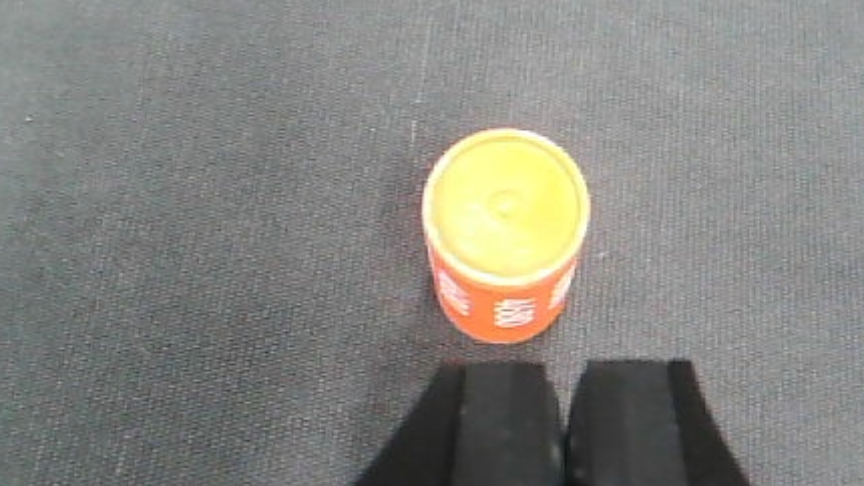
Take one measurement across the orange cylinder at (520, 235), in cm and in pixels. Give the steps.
Actual size ≈ 4.2 cm
Endpoints: (426, 235), (583, 235)
Apparent size = 583 - 426 = 157 px
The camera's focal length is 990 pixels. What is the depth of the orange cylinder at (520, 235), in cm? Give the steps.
Distance from the camera = focal length * actual size / apparent size = 990 * 4.2 / 157 = 26.5 cm
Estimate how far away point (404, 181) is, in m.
0.35
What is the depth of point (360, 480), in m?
0.09
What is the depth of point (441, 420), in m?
0.10
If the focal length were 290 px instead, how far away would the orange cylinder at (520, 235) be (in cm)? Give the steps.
Distance from the camera = focal length * actual size / apparent size = 290 * 4.2 / 157 = 7.8 cm
